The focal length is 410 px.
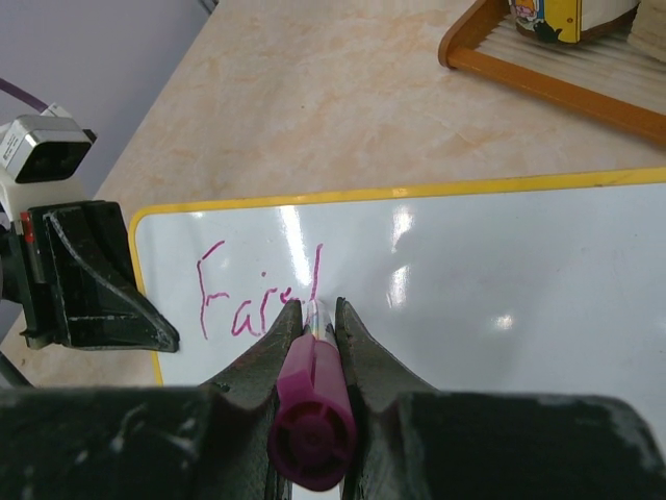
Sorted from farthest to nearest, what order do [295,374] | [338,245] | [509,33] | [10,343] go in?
1. [10,343]
2. [509,33]
3. [338,245]
4. [295,374]

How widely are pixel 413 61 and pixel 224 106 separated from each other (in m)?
0.29

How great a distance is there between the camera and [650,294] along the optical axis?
154mm

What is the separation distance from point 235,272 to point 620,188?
0.20m

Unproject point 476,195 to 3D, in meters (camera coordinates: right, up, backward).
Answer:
(0.061, 0.025, -0.174)

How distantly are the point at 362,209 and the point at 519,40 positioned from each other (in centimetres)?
34.2

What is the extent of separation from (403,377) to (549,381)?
13.1 cm

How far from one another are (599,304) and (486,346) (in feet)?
0.16

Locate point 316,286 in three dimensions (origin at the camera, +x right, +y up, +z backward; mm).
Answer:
(-9, -18, -222)

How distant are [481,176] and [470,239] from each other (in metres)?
0.23

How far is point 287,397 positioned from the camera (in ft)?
0.23

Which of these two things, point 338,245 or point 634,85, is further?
point 634,85

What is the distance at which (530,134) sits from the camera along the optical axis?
0.38 metres

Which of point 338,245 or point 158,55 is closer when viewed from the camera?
point 338,245

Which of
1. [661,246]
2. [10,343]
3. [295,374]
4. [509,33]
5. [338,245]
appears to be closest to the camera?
[295,374]

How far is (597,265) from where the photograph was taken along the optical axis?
0.524 ft

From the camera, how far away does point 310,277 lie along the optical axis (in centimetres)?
22.2

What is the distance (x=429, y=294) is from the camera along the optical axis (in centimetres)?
19.3

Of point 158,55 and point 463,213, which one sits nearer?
point 463,213

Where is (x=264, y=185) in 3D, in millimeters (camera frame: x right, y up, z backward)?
(-83, 83, -501)

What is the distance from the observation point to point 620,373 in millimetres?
163

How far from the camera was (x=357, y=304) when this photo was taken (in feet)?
0.70

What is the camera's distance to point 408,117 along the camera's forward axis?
445 millimetres
